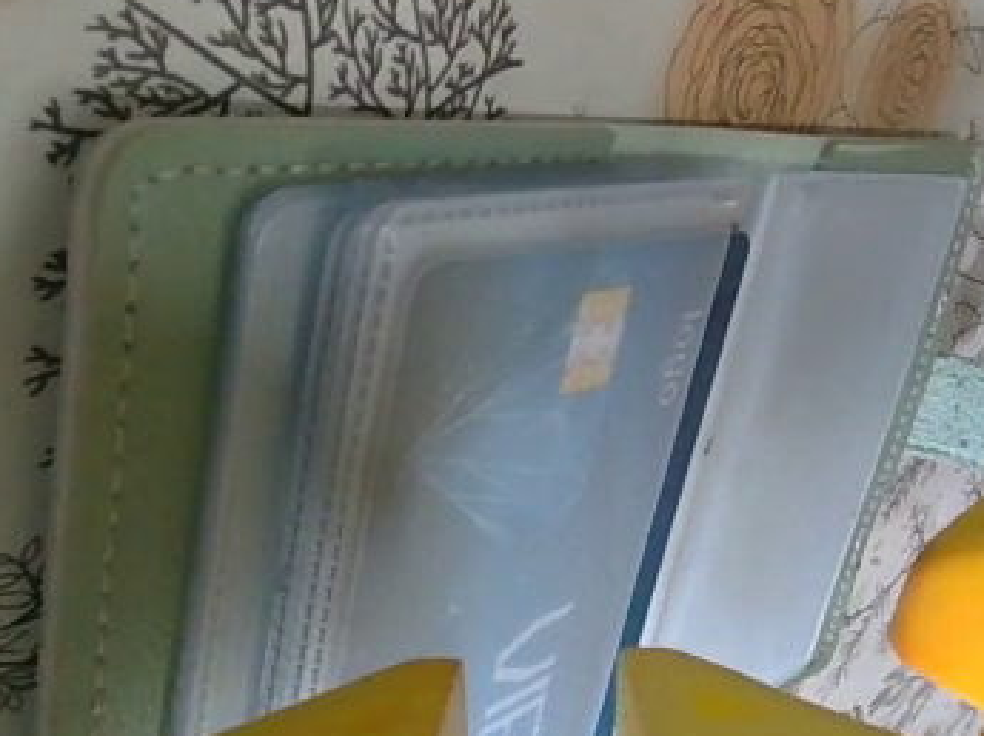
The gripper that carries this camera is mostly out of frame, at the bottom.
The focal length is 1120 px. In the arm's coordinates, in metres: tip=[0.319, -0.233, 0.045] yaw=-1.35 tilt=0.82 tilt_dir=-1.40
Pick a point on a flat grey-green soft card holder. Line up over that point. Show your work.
Flat grey-green soft card holder: at (129, 443)
Where the gripper would land: (411, 614)
Gap right in the picture: about -0.020 m
Gap up in the picture: about 0.026 m
Picture right, in the arm's axes = (cos(yaw), sin(yaw)) = (cos(-1.35), sin(-1.35)) = (0.219, -0.976)
Picture up, in the arm's axes = (-sin(yaw), cos(yaw)) = (0.976, 0.219)
Move = gap right * picture right + gap up * picture up = -0.020 * (0.219, -0.976) + 0.026 * (0.976, 0.219) = (0.021, 0.025) m
Goal = tip + move = (0.319, -0.233) + (0.021, 0.025) = (0.340, -0.208) m
Length of the move = sqrt(0.021^2 + 0.025^2) = 0.033 m
Lined up before the move (within 0.02 m)? 0.033 >= 0.02, so no
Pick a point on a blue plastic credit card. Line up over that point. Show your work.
Blue plastic credit card: at (486, 469)
Where the gripper would land: (411, 614)
Gap right in the picture: about 0.011 m
Gap up in the picture: about 0.011 m
Picture right, in the arm's axes = (cos(yaw), sin(yaw)) = (cos(-1.35), sin(-1.35)) = (0.219, -0.976)
Picture up, in the arm's axes = (-sin(yaw), cos(yaw)) = (0.976, 0.219)
Move = gap right * picture right + gap up * picture up = 0.011 * (0.219, -0.976) + 0.011 * (0.976, 0.219) = (0.013, -0.008) m
Goal = tip + move = (0.319, -0.233) + (0.013, -0.008) = (0.332, -0.241) m
Length of the move = sqrt(0.013^2 + (-0.008)^2) = 0.015 m
Lined up before the move (within 0.02 m)? 0.015 < 0.02, so yes
